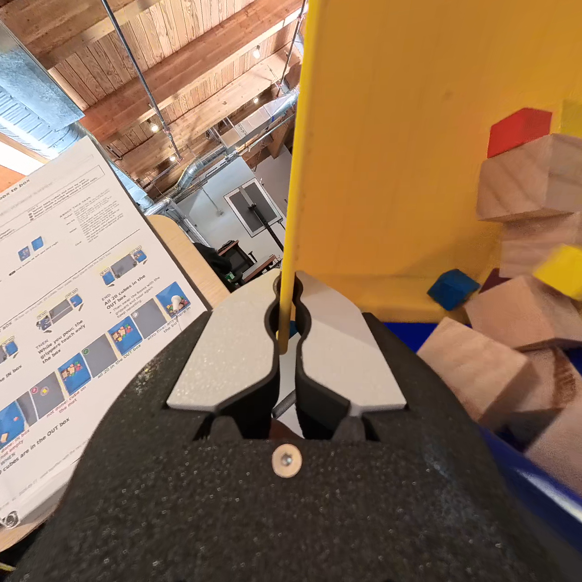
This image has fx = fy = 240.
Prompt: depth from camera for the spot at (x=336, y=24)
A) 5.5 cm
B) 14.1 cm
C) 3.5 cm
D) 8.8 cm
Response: B

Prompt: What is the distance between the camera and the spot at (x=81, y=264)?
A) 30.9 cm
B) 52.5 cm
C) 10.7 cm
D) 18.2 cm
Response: A

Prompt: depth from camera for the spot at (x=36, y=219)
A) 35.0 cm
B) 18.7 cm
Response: A

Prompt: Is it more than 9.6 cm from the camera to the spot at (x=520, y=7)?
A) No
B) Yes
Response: B

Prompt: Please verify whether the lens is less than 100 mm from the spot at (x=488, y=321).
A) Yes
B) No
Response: B

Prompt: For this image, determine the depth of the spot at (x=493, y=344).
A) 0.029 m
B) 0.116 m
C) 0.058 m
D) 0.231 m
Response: B

